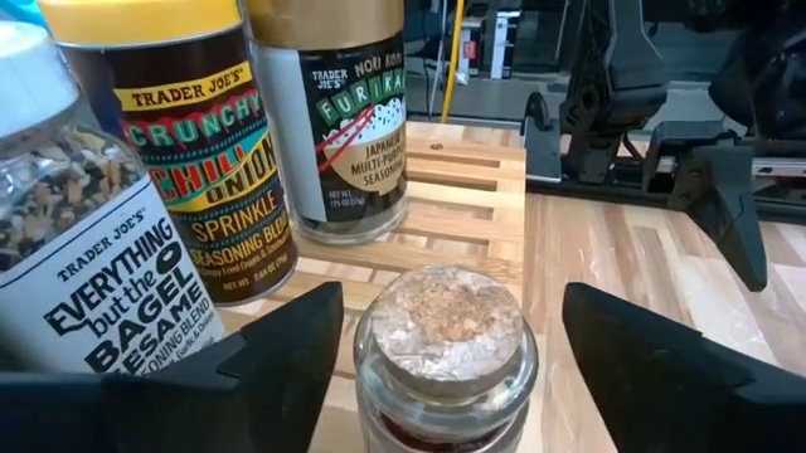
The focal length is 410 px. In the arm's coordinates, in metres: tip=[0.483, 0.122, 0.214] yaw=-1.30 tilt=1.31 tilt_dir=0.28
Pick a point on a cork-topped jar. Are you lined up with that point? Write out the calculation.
Cork-topped jar: at (443, 313)
Going straight down, the gripper lands at: (441, 392)
Offset right in the picture ≈ -0.002 m
Offset up in the picture ≈ -0.019 m, ignoring height (the point only appears above the landing spot because of the viewpoint)
Picture right, in the arm's axes = (cos(yaw), sin(yaw)) = (cos(-1.30), sin(-1.30)) = (0.267, -0.964)
Picture up, in the arm's axes = (-sin(yaw), cos(yaw)) = (0.964, 0.267)
Move = offset right × picture right + offset up × picture up = -0.002 × (0.267, -0.964) + (-0.019) × (0.964, 0.267) = (-0.019, -0.003) m
Target = tip + move = (0.483, 0.122) + (-0.019, -0.003) = (0.464, 0.119) m
Length of the move = √((-0.019)² + (-0.003)²) = 0.019 m
Lined up (within 0.02 m)? 0.019 < 0.02, so yes
